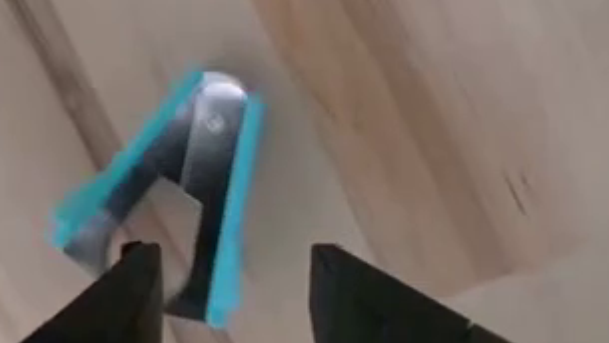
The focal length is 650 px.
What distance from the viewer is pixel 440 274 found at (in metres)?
0.160

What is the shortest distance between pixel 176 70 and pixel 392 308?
0.086 m

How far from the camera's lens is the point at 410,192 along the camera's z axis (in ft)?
0.508

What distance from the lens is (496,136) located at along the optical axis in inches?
5.96

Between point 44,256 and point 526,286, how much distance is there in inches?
4.63

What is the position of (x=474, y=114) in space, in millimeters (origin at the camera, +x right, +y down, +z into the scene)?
(36, -12, 150)

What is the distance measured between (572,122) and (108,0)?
4.14 inches

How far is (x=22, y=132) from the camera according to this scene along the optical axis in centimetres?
15.2

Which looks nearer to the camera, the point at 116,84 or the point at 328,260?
the point at 328,260

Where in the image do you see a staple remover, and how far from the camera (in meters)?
(218, 182), 0.141 meters

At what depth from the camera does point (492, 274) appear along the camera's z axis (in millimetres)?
160

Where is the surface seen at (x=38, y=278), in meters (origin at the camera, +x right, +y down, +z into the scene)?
(-0.070, 0.029, 0.162)

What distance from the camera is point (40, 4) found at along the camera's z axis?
0.473ft

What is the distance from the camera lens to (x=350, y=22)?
145 mm

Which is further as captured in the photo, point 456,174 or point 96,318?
point 456,174

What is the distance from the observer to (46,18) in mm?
145

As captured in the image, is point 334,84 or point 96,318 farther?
point 334,84

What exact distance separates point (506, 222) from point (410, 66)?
0.042 m
